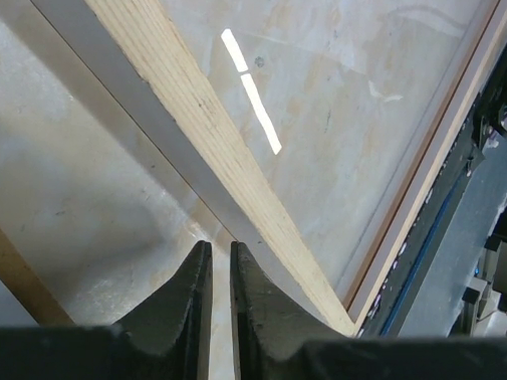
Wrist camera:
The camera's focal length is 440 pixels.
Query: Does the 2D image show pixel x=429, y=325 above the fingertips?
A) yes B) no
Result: B)
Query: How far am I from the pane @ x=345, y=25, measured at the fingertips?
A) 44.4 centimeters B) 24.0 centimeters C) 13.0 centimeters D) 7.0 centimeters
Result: C)
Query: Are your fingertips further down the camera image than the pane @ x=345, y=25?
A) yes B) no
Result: A)
